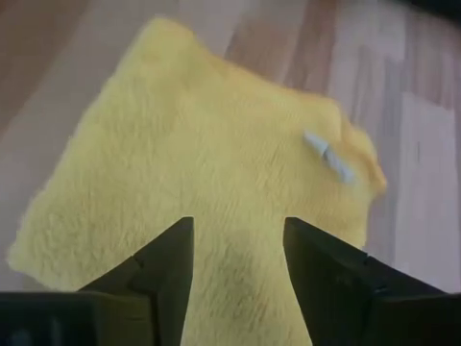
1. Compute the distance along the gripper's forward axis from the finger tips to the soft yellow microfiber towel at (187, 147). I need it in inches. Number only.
2.3
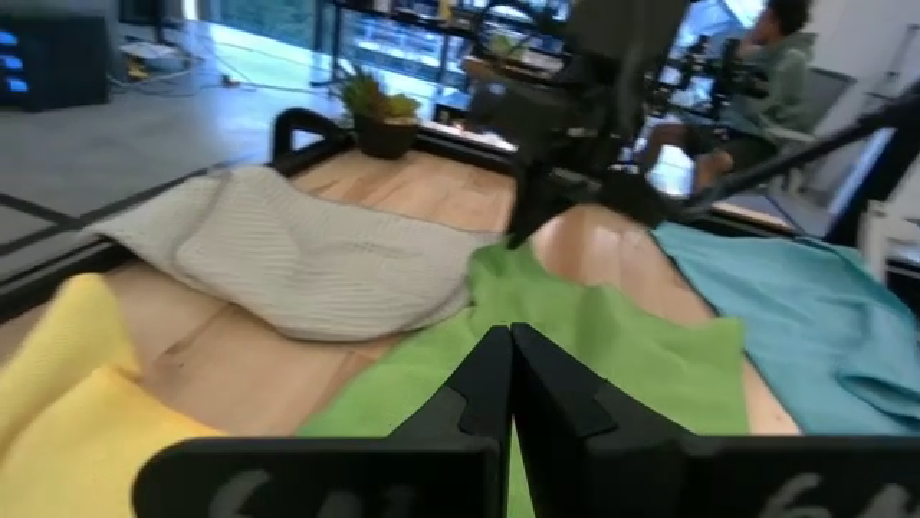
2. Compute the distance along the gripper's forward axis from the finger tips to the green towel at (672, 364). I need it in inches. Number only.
9.6
